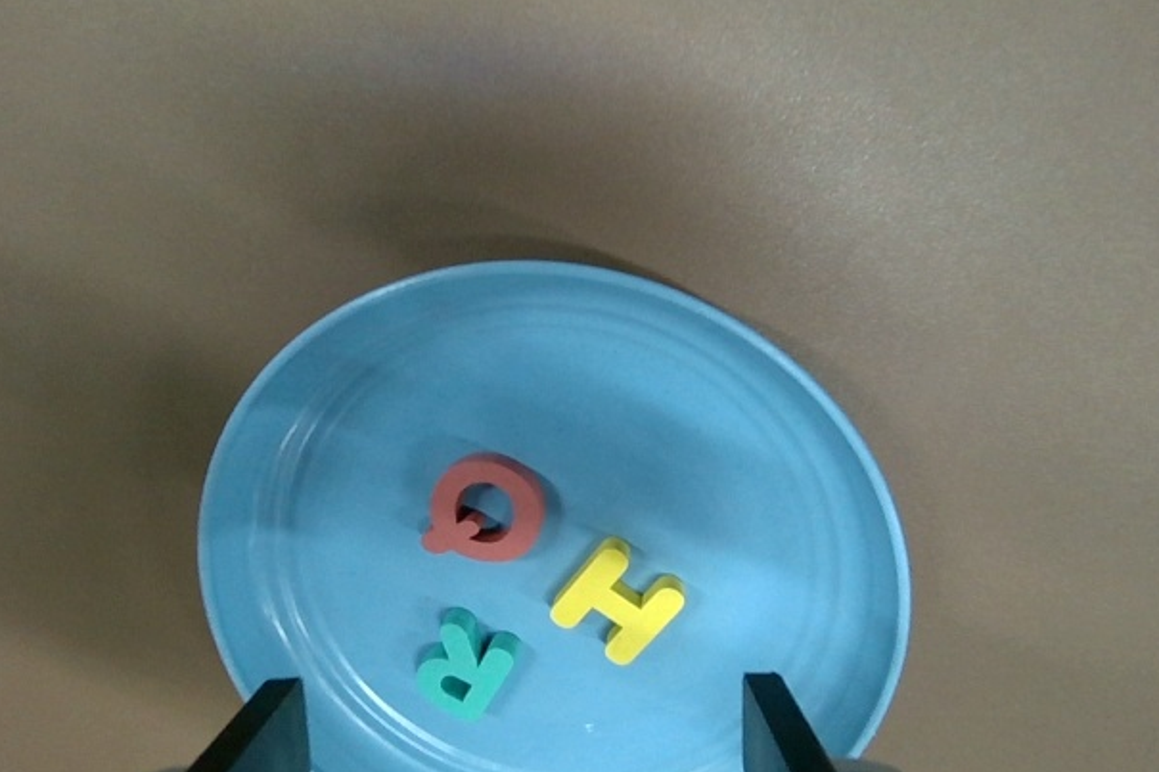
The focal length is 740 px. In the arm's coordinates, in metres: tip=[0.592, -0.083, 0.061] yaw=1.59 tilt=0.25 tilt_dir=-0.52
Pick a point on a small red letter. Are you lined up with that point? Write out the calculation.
Small red letter: at (458, 527)
Spot straight below the gripper: (562, 553)
Offset right in the image ≈ -0.029 m
Offset up in the image ≈ 0.010 m
Image right, in the arm's axes = (cos(yaw), sin(yaw)) = (cos(1.59), sin(1.59)) = (-0.019, 1.000)
Image up, in the arm's axes = (-sin(yaw), cos(yaw)) = (-1.000, -0.019)
Move = offset right * image right + offset up * image up = -0.029 * (-0.019, 1.000) + 0.010 * (-1.000, -0.019) = (-0.009, -0.029) m
Target = tip + move = (0.592, -0.083) + (-0.009, -0.029) = (0.583, -0.112) m
Length of the move = sqrt((-0.009)^2 + (-0.029)^2) = 0.030 m
Lined up (within 0.02 m)? 0.030 >= 0.02, so no
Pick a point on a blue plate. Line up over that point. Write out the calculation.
Blue plate: at (675, 435)
Spot straight below the gripper: (562, 553)
Offset right in the image ≈ 0.032 m
Offset up in the image ≈ 0.038 m
Image right, in the arm's axes = (cos(yaw), sin(yaw)) = (cos(1.59), sin(1.59)) = (-0.019, 1.000)
Image up, in the arm's axes = (-sin(yaw), cos(yaw)) = (-1.000, -0.019)
Move = offset right * image right + offset up * image up = 0.032 * (-0.019, 1.000) + 0.038 * (-1.000, -0.019) = (-0.039, 0.031) m
Target = tip + move = (0.592, -0.083) + (-0.039, 0.031) = (0.553, -0.052) m
Length of the move = sqrt((-0.039)^2 + 0.031^2) = 0.050 m
Lined up before moving (within 0.02 m)? 0.050 >= 0.02, so no
